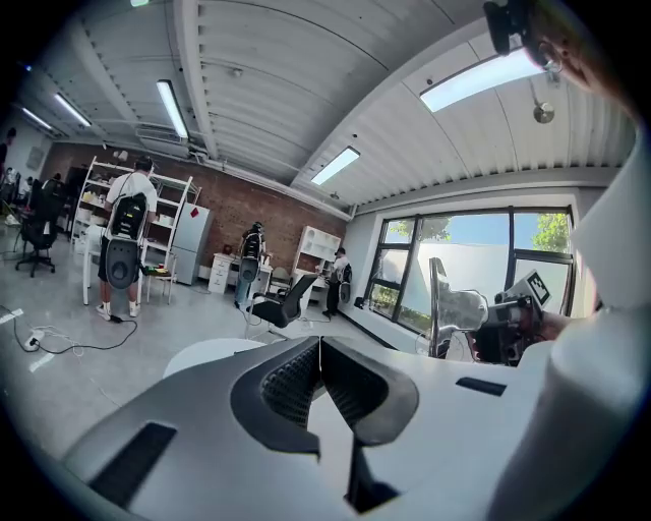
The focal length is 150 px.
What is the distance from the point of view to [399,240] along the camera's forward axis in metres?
3.169

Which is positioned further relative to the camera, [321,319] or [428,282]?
[321,319]

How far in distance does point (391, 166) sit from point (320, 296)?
3.323 meters

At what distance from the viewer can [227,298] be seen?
2.545 meters

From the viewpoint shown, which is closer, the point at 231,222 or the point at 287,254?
the point at 231,222

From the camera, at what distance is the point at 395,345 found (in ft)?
7.445

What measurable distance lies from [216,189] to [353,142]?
9.612ft

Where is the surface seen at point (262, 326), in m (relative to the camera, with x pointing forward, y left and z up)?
(2.021, 0.834, -0.927)

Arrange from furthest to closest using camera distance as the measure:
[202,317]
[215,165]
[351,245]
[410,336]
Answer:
1. [351,245]
2. [215,165]
3. [410,336]
4. [202,317]

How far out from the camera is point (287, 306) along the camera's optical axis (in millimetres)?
1489

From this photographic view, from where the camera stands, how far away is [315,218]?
13.038 feet

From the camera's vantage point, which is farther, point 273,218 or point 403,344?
point 273,218

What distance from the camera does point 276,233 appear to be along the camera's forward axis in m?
3.554

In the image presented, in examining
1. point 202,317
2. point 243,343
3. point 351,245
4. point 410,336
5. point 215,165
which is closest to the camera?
point 243,343

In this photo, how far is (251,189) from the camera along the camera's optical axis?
3166 mm

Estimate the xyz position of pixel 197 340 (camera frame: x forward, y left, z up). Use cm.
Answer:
(121.1, 125.7, -80.7)

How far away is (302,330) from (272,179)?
3513 mm

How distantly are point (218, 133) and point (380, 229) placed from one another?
3.988 meters

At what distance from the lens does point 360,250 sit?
145.00 inches

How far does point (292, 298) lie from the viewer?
1554 millimetres

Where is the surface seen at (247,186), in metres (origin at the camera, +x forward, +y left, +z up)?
(3.116, 1.684, 1.707)

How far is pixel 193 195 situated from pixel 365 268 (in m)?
4.163

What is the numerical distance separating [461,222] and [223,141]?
4539 mm
